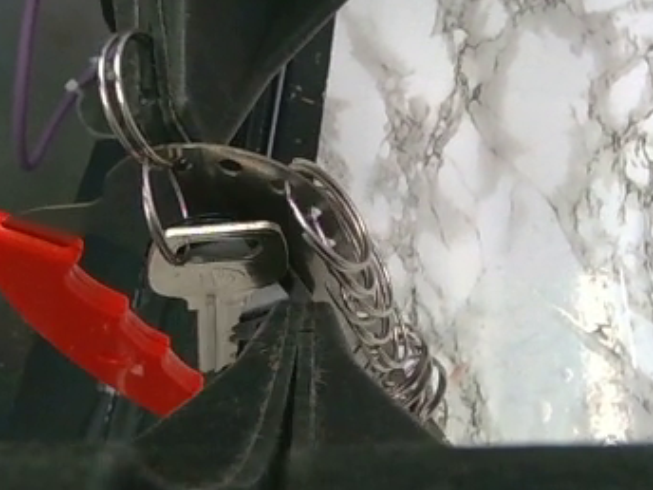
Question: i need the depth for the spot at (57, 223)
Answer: About 49.3 cm.

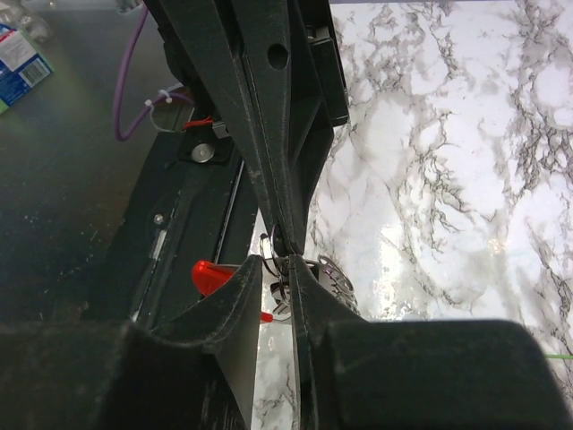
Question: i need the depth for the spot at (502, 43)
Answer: About 49.7 cm.

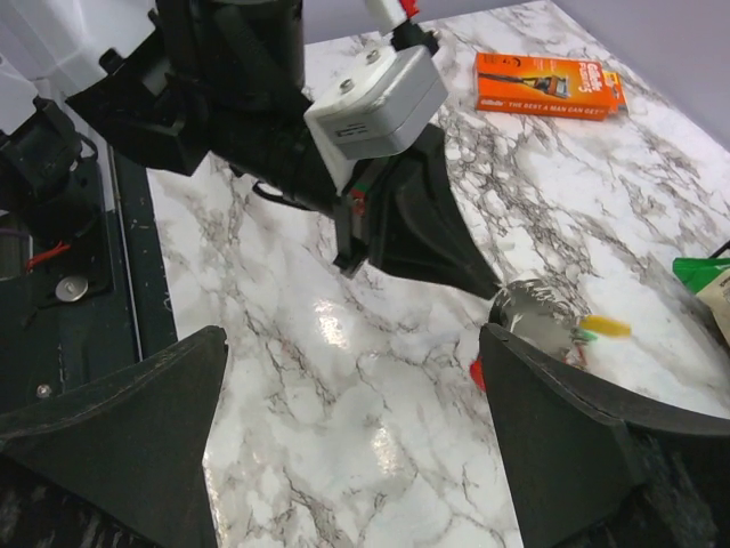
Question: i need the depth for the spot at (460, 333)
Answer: About 42.7 cm.

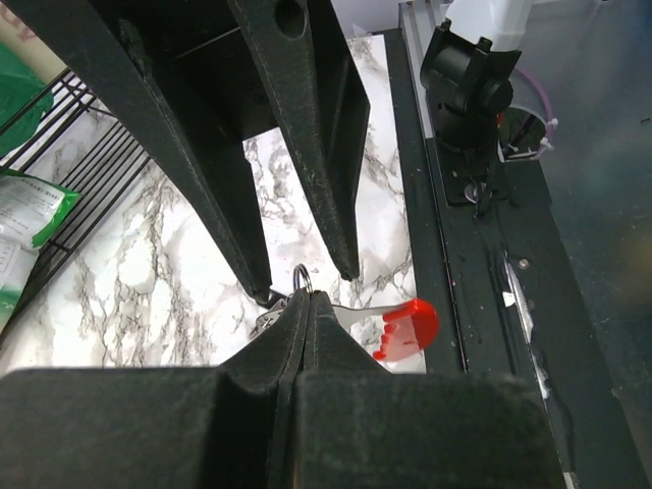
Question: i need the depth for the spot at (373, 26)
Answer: About 68.2 cm.

